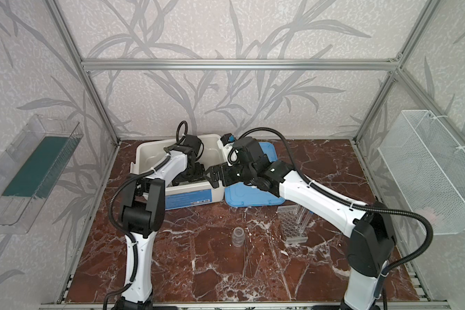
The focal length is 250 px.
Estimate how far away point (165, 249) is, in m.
0.89
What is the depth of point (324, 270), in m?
0.85
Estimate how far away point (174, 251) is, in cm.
89.3
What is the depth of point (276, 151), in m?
1.17
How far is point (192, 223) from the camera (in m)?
0.96
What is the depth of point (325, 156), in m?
1.18
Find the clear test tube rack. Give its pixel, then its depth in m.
(294, 220), 0.938 m
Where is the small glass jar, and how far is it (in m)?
(238, 237), 0.848 m
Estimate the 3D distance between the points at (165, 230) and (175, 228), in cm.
3.7
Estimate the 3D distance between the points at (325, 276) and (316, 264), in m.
0.04
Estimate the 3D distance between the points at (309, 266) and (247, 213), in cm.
28.1
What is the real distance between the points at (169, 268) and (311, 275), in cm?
47.2
